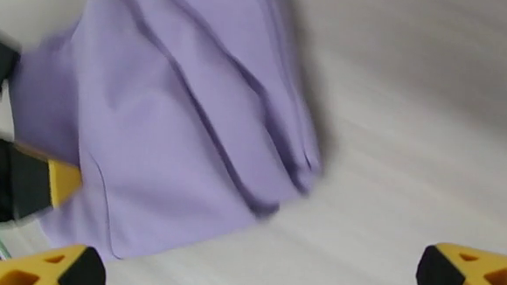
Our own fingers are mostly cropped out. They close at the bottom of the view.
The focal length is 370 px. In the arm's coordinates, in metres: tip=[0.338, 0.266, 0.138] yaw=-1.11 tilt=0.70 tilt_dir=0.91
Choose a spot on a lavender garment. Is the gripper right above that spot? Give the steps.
Lavender garment: at (181, 109)
Spot straight below the gripper: (345, 204)
Gap right in the image ≈ -0.101 m
Gap up in the image ≈ 0.058 m
Image right, in the arm's axes = (cos(yaw), sin(yaw)) = (cos(-1.11), sin(-1.11)) = (0.445, -0.896)
Image up, in the arm's axes = (-sin(yaw), cos(yaw)) = (0.896, 0.445)
Move = gap right * image right + gap up * image up = -0.101 * (0.445, -0.896) + 0.058 * (0.896, 0.445) = (0.007, 0.116) m
Target = tip + move = (0.338, 0.266) + (0.007, 0.116) = (0.345, 0.382) m
Length of the move = sqrt(0.007^2 + 0.116^2) = 0.116 m
Lined up (within 0.02 m)? 0.116 >= 0.02, so no
